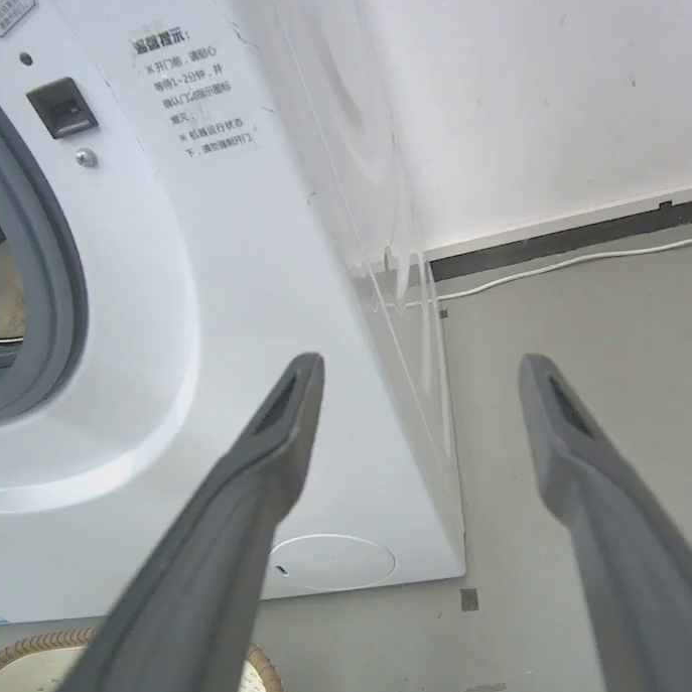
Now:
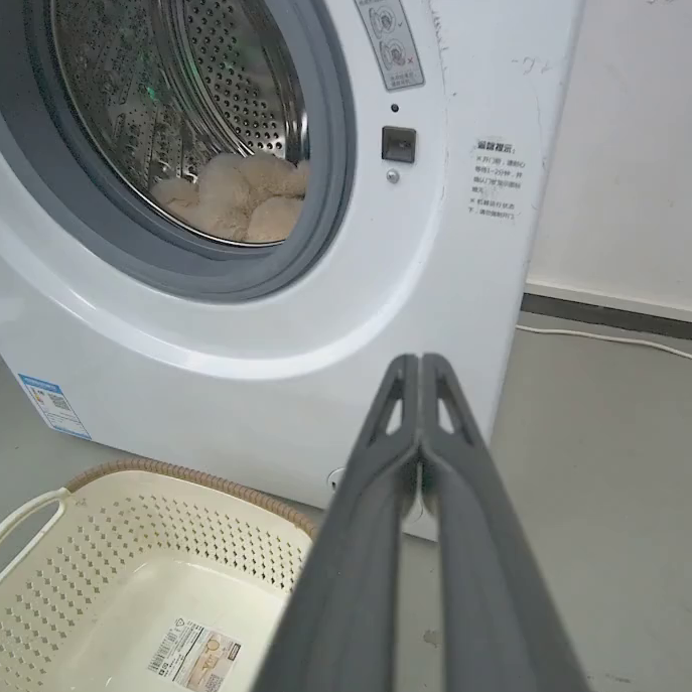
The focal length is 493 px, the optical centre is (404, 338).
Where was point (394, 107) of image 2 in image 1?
[24, 58]
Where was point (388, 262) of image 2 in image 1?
[160, 277]
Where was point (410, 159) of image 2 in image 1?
[91, 123]
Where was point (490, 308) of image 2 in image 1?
[306, 275]
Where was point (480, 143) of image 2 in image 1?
[138, 45]
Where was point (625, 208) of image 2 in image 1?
[498, 126]
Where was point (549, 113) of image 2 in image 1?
out of view
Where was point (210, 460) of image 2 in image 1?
hidden
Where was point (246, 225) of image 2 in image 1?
hidden
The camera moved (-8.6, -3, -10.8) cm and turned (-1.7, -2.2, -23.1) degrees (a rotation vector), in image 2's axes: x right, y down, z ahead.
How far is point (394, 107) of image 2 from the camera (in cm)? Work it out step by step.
Match in image 1: (24, 58)
Lens distortion: too large to triangulate
Estimated depth ~ 31.1 cm
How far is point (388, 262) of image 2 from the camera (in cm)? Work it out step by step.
Match in image 1: (160, 277)
Lens distortion: small
With the camera's turn undone = (160, 277) rotated by (1.7, 2.2, 23.1) degrees = (227, 177)
Shift in x = 227 - 388 = -161 px
Pixels from centre = 227 - 404 = -177 px
Depth = (focal length * move right - pixels from centre * move ahead) / shift = (493 * (-8.6) - (-177) * (-10.8)) / (-161) = (-4239.8 - 1911.6) / (-161) = -6151.4 / (-161) = 38.2 cm
